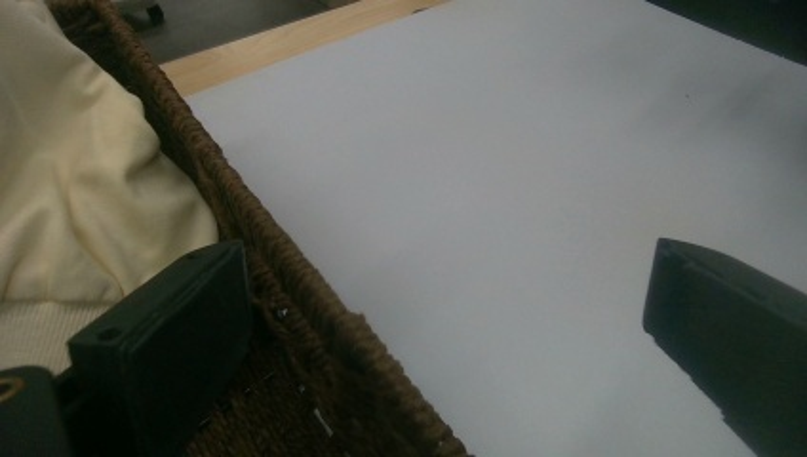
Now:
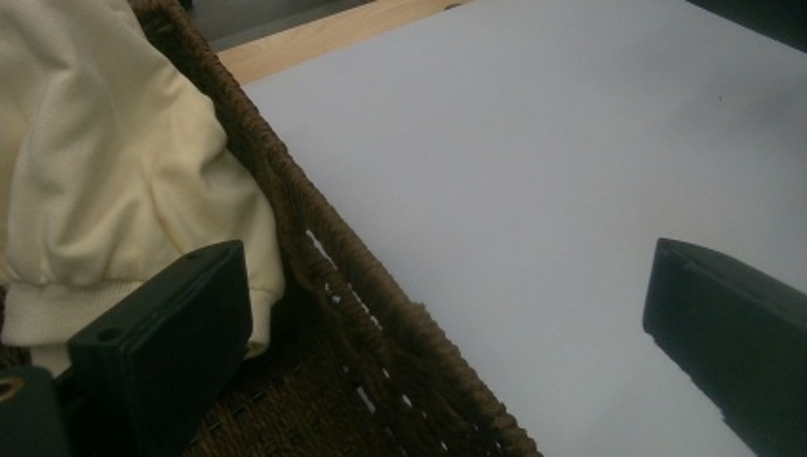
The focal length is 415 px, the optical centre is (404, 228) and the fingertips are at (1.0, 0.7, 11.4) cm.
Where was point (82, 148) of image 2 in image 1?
out of view
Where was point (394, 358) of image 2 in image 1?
[338, 377]
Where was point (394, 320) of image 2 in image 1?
[332, 334]
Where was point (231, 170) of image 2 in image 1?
[167, 176]
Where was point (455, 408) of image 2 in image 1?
[400, 432]
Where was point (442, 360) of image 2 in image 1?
[380, 378]
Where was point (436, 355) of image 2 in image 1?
[375, 372]
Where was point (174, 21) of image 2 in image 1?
[102, 18]
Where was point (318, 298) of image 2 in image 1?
[264, 312]
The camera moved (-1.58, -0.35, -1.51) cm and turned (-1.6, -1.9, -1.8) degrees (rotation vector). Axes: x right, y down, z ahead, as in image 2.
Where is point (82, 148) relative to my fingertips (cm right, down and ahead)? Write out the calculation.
In image 1: out of view, so can't triangulate
Depth by eye ≈ 15.4 cm
Right of the camera ≈ -12.1 cm
Down from the camera ≈ -3.0 cm
Offset = (right, down, depth) - fingertips = (-12.1, -3.0, 15.4) - (1.0, 0.7, 11.4) = (-13.1, -3.7, 4.0) cm
Would the fingertips close on that exact spot? no
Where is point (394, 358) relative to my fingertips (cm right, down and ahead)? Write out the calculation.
In image 1: (338, 377)
Lens distortion: small
With the camera's turn undone = (338, 377) rotated by (1.6, 1.9, 1.8) degrees = (348, 361)
Parallax in x = 348 - 394 = -46 px
Pixels from centre = 348 - 404 = -56 px
Depth = (focal length · move right - pixels from centre · move ahead) / parallax = (415 · (-1.58) - (-56) · (-1.51)) / (-46) = (-655.7 - 84.56) / (-46) = -740.26 / (-46) = 16.1 cm
Right of the camera = (x - centre x) · depth / focal length = (394 - 404) · 16.1 / 415 = -0.4 cm
Down from the camera = (y - centre y) · depth / focal length = (358 - 228) · 16.1 / 415 = 5.0 cm
Offset = (right, down, depth) - fingertips = (-0.4, 5.0, 16.1) - (1.0, 0.7, 11.4) = (-1.4, 4.3, 4.7) cm
Would the fingertips close on that exact spot? no
